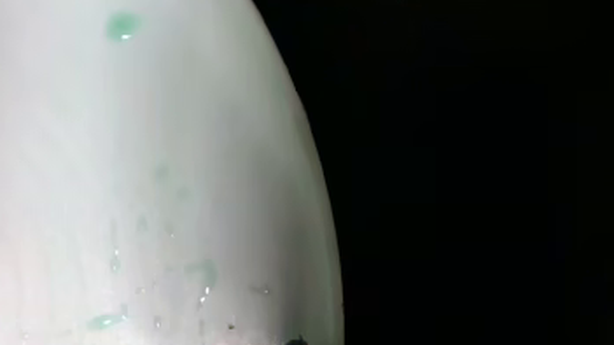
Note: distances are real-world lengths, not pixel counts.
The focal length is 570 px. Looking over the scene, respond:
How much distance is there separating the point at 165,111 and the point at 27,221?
3.7cm

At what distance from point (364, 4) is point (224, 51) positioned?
25 mm

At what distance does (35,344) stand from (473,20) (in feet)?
0.33

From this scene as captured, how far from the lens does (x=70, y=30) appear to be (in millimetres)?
105

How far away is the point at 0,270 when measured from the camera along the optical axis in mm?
113

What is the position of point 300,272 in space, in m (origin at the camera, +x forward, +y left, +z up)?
(0.097, 0.001, -0.017)

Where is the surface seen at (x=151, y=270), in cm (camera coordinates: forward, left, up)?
(10.4, 2.8, -1.8)

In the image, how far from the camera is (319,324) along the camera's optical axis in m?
0.10

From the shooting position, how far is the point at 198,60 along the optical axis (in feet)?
0.33

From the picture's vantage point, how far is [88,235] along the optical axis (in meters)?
0.11

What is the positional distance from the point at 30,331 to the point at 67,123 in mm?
42

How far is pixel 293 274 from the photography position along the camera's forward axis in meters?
0.10

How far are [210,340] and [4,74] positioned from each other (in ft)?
0.21

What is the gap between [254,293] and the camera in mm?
99

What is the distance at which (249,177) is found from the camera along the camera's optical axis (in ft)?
0.32

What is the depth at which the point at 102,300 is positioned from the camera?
0.351 feet

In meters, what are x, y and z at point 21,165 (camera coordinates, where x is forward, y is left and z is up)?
(0.110, 0.055, 0.001)

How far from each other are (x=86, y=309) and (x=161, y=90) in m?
0.04
